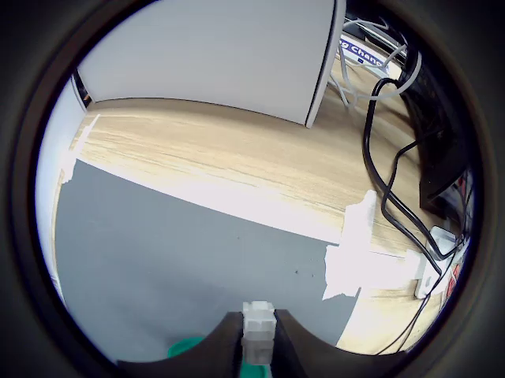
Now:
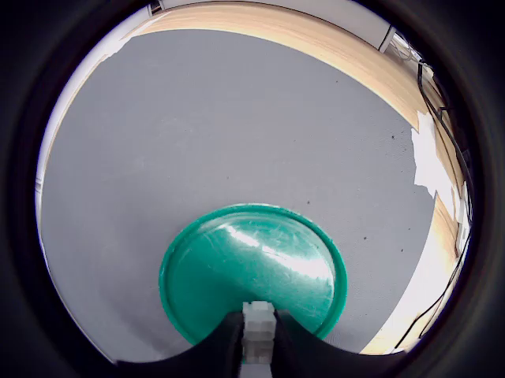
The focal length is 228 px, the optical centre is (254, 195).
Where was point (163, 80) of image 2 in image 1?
[120, 251]
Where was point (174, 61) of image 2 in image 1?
[119, 228]
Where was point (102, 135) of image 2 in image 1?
[100, 284]
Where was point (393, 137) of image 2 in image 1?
[297, 272]
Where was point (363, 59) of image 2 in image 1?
[276, 172]
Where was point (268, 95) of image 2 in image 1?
[187, 270]
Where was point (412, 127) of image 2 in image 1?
[328, 244]
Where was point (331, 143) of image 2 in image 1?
[236, 299]
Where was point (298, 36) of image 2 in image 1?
[204, 174]
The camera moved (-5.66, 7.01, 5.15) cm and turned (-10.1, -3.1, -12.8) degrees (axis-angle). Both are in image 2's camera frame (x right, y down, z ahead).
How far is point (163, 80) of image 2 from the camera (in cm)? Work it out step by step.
Same point in image 1: (120, 251)
Lens distortion: too large to triangulate
Depth by eye ≈ 11.1 cm
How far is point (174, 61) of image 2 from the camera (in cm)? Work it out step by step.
Same point in image 1: (119, 228)
Lens distortion: too large to triangulate
Depth by eye ≈ 11.4 cm
